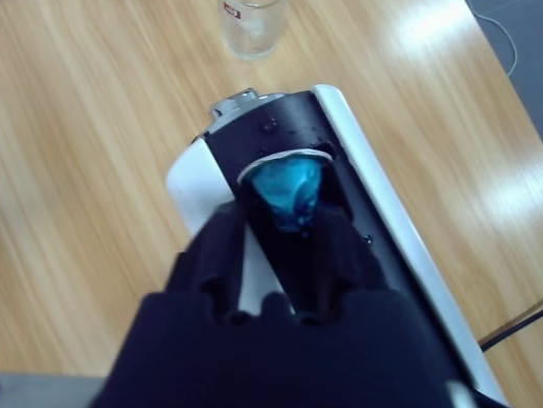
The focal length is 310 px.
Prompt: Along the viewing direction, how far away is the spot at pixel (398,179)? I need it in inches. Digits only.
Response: 14.0

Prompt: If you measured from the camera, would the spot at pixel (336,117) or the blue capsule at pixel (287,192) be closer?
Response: blue capsule at pixel (287,192)

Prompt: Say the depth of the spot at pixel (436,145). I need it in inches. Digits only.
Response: 14.5

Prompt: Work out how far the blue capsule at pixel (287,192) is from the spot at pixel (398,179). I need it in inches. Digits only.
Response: 11.3

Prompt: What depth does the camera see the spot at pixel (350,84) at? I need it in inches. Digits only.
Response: 14.4

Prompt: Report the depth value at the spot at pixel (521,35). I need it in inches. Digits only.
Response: 50.9

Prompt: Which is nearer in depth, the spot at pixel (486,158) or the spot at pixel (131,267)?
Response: spot at pixel (131,267)

